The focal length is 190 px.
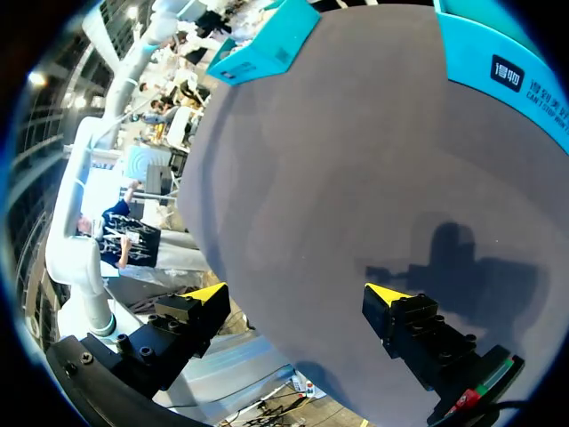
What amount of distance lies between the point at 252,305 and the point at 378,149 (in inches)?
16.86

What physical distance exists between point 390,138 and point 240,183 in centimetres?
37.4

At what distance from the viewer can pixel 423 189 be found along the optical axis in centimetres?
21.3

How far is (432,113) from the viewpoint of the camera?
0.197 metres

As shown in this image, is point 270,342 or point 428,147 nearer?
point 428,147

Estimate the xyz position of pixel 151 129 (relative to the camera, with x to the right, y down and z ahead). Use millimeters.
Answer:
(-3469, -2127, 3064)

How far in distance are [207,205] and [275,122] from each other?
0.368m

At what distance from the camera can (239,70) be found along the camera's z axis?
44.8 centimetres

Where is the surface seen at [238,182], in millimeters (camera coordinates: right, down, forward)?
(-156, -96, 477)

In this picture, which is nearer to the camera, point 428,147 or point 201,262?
point 428,147

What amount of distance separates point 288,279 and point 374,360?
225 mm

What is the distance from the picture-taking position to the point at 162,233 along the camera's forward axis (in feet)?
4.417

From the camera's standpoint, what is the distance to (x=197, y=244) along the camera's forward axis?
0.635 metres

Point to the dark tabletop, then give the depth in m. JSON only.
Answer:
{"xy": [356, 179], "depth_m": 0.280}

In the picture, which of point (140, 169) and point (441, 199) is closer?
point (441, 199)

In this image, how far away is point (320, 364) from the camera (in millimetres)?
285

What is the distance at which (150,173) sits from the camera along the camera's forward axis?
2132 millimetres

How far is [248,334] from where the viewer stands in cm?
71.5
